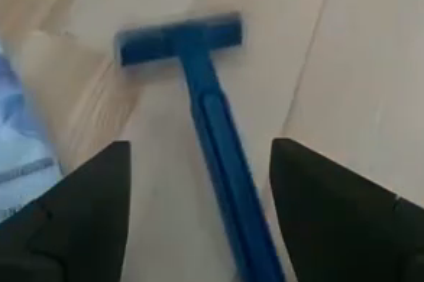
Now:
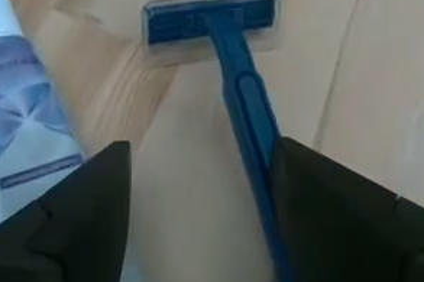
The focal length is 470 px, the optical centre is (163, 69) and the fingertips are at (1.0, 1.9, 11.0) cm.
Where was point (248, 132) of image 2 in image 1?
[211, 145]
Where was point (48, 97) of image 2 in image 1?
[22, 106]
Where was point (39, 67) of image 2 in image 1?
[15, 80]
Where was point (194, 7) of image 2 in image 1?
[165, 29]
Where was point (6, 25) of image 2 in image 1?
out of view
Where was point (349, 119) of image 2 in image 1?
[311, 126]
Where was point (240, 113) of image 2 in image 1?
[204, 128]
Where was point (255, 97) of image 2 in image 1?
[218, 113]
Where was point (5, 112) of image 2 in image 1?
out of view
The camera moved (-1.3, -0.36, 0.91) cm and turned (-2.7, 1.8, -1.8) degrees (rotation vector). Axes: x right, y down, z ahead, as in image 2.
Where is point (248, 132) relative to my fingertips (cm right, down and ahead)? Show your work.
Match in image 1: (211, 145)
Lens distortion: small
Corrected for the turn = (211, 145) rotated by (2.7, -1.8, 1.8) degrees = (194, 123)
Parallax in x = 194 - 248 = -54 px
Pixels from centre = 194 - 163 = 31 px
Depth = (focal length * move right - pixels from centre * move ahead) / parallax = (470 * (-1.3) - 31 * 0.91) / (-54) = (-611 - 28.21) / (-54) = -639.21 / (-54) = 11.8 cm
Right of the camera = (x - centre x) * depth / focal length = (248 - 163) * 11.8 / 470 = 2.1 cm
Down from the camera = (y - centre y) * depth / focal length = (132 - 69) * 11.8 / 470 = 1.6 cm
From the fingertips = (right, down, depth) - fingertips = (2.1, 1.6, 11.8) - (1.0, 1.9, 11.0) = (1.1, -0.3, 0.8) cm
Is that point where the fingertips would close? maybe
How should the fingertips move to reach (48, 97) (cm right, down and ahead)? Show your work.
Match in image 1: (22, 106)
Lens distortion: small
Corrected for the turn = (22, 106) rotated by (2.7, -1.8, 1.8) degrees = (5, 79)
Parallax in x = 5 - 48 = -43 px
Pixels from centre = 5 - 163 = -158 px
Depth = (focal length * move right - pixels from centre * move ahead) / parallax = (470 * (-1.3) - (-158) * 0.91) / (-43) = (-611 - (-143.78)) / (-43) = -467.22 / (-43) = 10.9 cm
Right of the camera = (x - centre x) * depth / focal length = (48 - 163) * 10.9 / 470 = -2.7 cm
Down from the camera = (y - centre y) * depth / focal length = (97 - 69) * 10.9 / 470 = 0.6 cm
From the fingertips = (right, down, depth) - fingertips = (-2.7, 0.6, 10.9) - (1.0, 1.9, 11.0) = (-3.7, -1.3, -0.1) cm
Is that point where the fingertips would close? maybe
